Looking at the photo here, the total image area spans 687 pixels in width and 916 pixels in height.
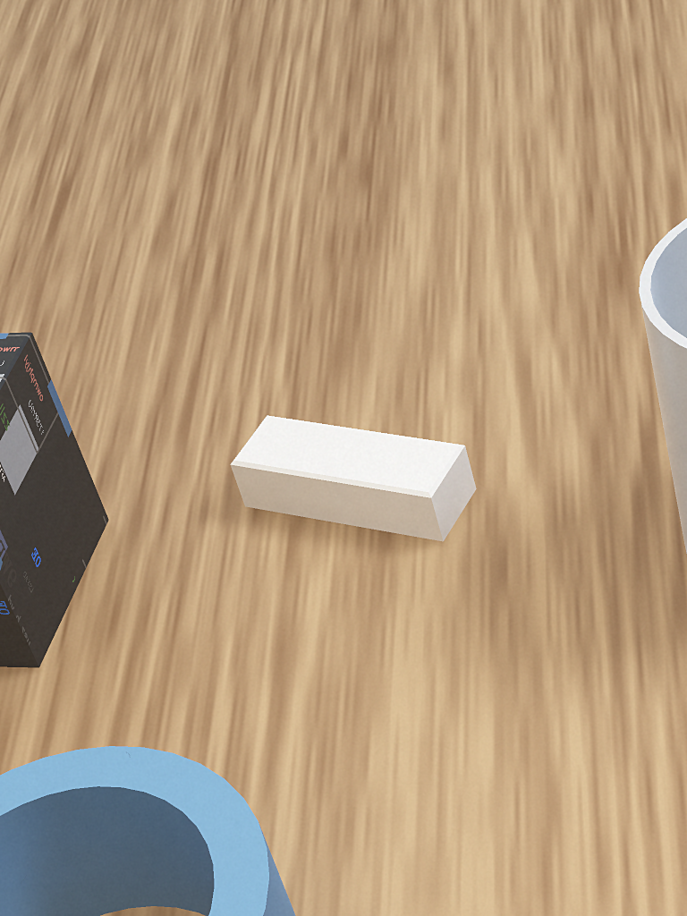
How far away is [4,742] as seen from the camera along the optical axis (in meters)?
0.615

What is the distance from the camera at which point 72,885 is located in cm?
54.7

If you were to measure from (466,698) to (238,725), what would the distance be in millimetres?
66

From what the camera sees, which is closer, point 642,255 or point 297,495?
point 297,495

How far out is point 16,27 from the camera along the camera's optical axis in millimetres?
974

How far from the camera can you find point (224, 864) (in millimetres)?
496

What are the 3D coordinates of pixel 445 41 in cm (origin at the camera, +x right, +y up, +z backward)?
(4.2, 17.1, -87.0)

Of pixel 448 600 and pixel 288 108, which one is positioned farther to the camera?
pixel 288 108

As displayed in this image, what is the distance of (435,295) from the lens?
735 millimetres

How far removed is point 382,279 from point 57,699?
8.22 inches

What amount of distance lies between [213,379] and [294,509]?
3.41 inches

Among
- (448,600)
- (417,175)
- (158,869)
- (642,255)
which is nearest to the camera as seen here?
(158,869)

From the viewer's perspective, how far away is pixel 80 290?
791 mm

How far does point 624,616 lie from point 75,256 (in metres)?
0.307

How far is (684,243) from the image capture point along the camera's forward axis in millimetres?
574

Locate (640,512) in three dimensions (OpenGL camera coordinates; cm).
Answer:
(8.8, -1.6, -62.6)

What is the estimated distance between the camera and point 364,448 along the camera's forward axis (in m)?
0.647
